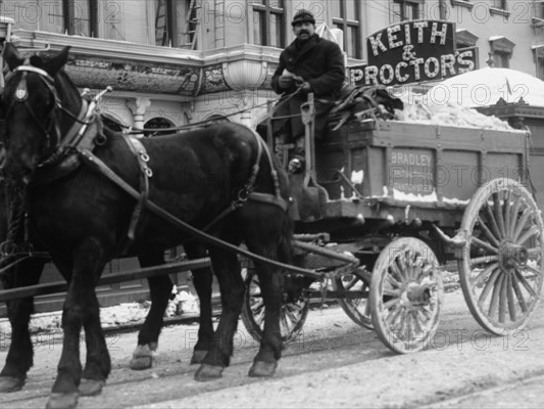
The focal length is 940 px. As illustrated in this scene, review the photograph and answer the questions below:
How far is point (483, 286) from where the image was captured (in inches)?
402

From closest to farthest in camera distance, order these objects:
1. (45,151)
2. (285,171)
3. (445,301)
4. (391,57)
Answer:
(45,151)
(285,171)
(445,301)
(391,57)

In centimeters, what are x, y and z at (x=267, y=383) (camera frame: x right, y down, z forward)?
(-3, 137, 718)

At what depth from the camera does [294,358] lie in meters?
8.88

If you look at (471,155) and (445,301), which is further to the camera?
(445,301)

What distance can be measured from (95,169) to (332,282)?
355 cm

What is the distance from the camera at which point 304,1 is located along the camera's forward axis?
2149cm

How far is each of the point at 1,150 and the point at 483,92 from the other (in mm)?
13689

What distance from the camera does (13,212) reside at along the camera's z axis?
7.21 m

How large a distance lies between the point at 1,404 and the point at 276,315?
2467 millimetres

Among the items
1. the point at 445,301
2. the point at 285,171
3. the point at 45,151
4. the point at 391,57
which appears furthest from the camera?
the point at 391,57

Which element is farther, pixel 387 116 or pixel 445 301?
pixel 445 301

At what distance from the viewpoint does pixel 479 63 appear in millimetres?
28074

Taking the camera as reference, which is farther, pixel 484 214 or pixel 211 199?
pixel 484 214

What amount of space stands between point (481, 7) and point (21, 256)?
23.6m

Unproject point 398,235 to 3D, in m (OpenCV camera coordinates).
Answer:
(1.32, 0.32, 9.72)

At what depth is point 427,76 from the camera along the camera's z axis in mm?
17181

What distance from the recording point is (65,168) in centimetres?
677

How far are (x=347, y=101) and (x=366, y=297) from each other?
6.33 feet

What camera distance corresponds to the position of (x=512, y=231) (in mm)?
10223

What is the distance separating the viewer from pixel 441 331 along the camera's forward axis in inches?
413

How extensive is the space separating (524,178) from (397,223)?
7.59 ft

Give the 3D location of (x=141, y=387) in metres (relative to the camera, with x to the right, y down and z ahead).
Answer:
(-1.04, 1.45, 7.48)
